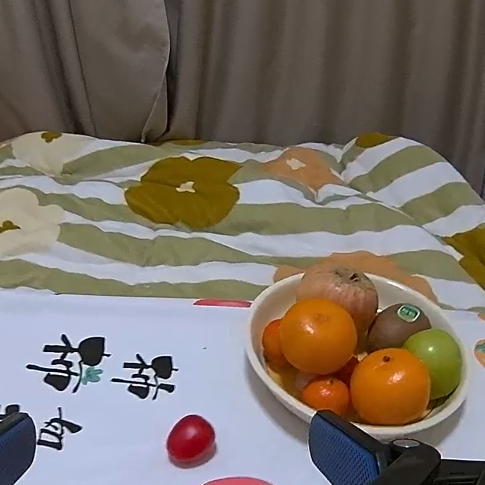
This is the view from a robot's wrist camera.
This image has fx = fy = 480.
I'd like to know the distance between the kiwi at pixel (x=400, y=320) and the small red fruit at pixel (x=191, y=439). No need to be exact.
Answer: ~20 cm.
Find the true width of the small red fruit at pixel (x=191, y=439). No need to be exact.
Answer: ~4 cm.
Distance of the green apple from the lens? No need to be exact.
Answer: ~33 cm.
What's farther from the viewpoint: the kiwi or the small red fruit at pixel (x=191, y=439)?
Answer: The kiwi.
